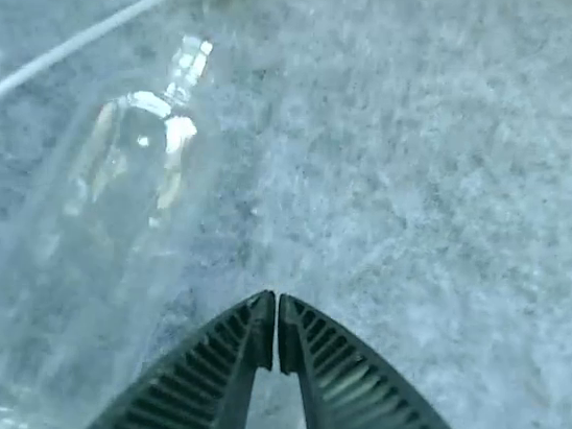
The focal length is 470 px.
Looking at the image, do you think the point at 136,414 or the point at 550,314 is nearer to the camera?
the point at 136,414

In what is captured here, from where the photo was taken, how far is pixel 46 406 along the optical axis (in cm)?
13.5

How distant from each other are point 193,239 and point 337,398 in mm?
80

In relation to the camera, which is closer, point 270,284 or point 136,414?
point 136,414

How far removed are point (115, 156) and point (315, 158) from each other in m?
0.067

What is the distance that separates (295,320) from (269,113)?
83mm

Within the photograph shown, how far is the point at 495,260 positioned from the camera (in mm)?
166

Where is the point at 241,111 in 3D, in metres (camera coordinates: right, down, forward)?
(-0.016, -0.037, 0.168)

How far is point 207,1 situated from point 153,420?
0.489 ft

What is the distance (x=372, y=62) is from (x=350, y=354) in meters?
0.120

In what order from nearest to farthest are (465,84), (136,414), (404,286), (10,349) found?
(136,414) < (10,349) < (404,286) < (465,84)

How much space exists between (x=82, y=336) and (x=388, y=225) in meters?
0.103

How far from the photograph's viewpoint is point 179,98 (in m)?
0.166

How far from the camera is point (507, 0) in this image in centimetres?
19.9

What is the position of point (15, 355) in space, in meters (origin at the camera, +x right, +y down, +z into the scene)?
(-0.077, 0.040, 0.137)

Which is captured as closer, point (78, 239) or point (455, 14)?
point (78, 239)

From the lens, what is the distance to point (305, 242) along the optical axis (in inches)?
6.21

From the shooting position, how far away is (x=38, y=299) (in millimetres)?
142

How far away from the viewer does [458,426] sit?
14.9 centimetres

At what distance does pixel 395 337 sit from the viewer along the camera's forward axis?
0.503ft

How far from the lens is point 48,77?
16.1cm

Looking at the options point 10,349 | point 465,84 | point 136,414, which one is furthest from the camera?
point 465,84

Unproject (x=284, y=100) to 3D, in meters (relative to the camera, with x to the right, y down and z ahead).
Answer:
(-0.001, -0.041, 0.171)
